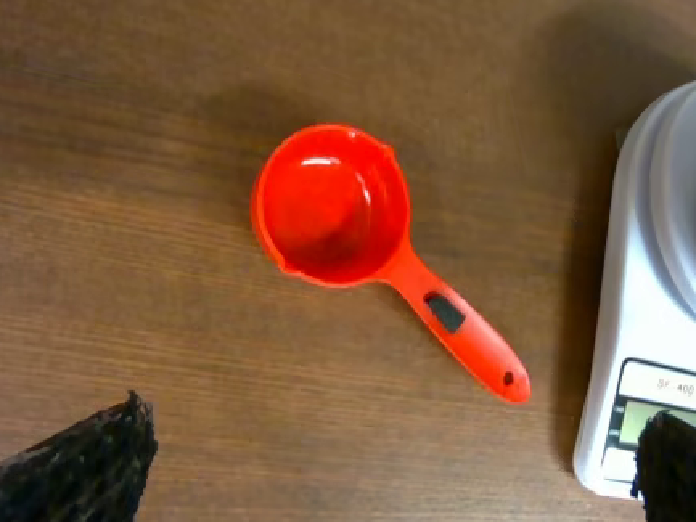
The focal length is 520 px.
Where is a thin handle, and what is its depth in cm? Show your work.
Pixel: (476, 344)
Endpoints: (444, 344), (476, 312)
Size in the image = sqrt((476 - 444)^2 + (344 - 312)^2) = 45 px
Real size ≈ 1.9 cm
Depth = focal length * real size / size in the image = 520 * 1.9 / 45 = 22.0 cm
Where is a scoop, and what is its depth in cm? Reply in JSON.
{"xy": [330, 206], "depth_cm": 21.5}
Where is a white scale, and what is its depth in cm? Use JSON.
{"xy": [690, 363], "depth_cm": 24.9}
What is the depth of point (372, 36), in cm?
24.1
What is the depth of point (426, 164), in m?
0.24
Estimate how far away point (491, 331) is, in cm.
22.3
